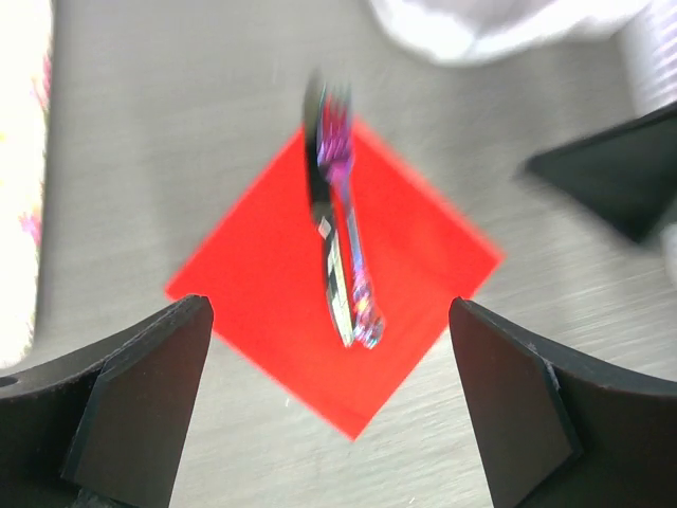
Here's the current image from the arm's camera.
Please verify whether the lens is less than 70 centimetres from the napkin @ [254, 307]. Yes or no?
yes
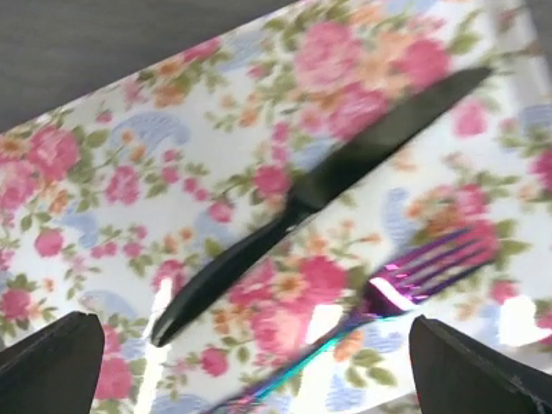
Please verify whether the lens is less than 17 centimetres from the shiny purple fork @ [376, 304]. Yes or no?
no
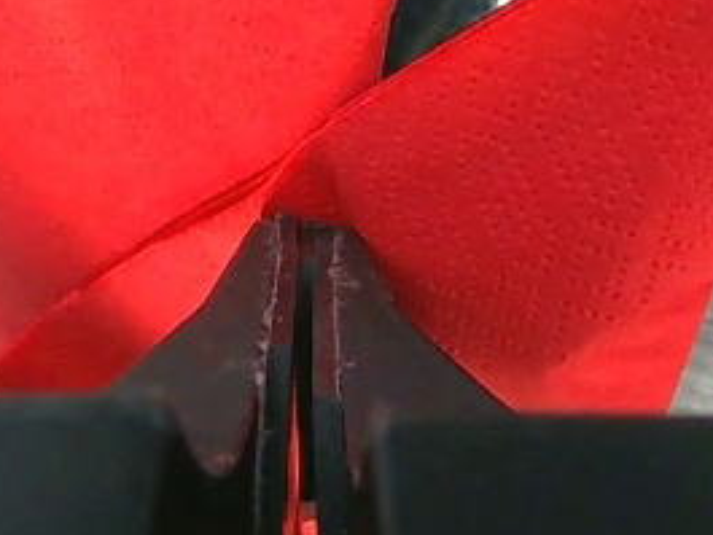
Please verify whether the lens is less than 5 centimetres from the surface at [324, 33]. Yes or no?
no
